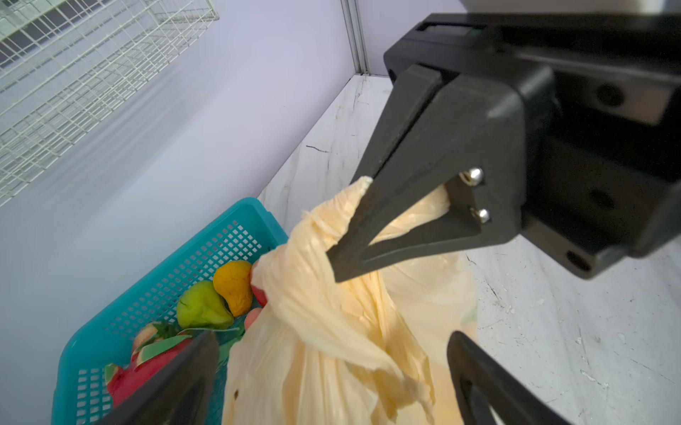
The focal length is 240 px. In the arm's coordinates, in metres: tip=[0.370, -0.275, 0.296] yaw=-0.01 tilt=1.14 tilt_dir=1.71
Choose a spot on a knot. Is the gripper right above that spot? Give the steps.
Knot: pixel (309, 239)
Spot straight below the gripper: (400, 385)
Gap right in the image ≈ 0.004 m
Gap up in the image ≈ 0.026 m
Image right, in the arm's axes = (cos(yaw), sin(yaw)) = (cos(-0.01), sin(-0.01)) = (1.000, -0.010)
Image up, in the arm's axes = (-sin(yaw), cos(yaw)) = (0.010, 1.000)
Move = gap right × image right + gap up × image up = 0.004 × (1.000, -0.010) + 0.026 × (0.010, 1.000) = (0.004, 0.026) m
New position = tip + move = (0.370, -0.275) + (0.004, 0.026) = (0.374, -0.249) m
Length of the move = √(0.004² + 0.026²) = 0.026 m
Lined up (within 0.02 m)? 0.026 ≥ 0.02, so no
